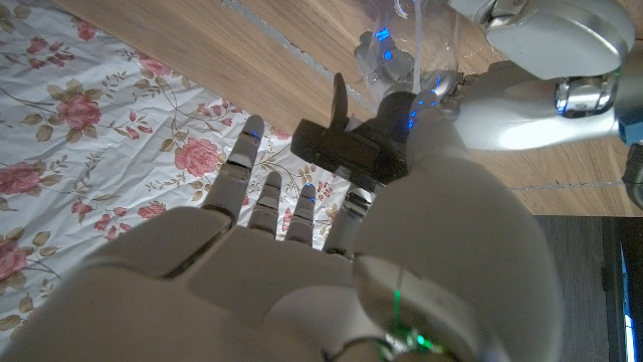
Q: Any idea how far pixel (295, 100) is from pixel (570, 253)?
(a) 3.64 m (b) 1.91 m
A: (b) 1.91 m
Q: Who's farther from the camera here, pixel (585, 187) or pixel (320, 34)?
(a) pixel (320, 34) (b) pixel (585, 187)
A: (b) pixel (585, 187)
Q: camera to pixel (570, 253) distance pls
(a) 0.86 m (b) 1.39 m
A: (b) 1.39 m
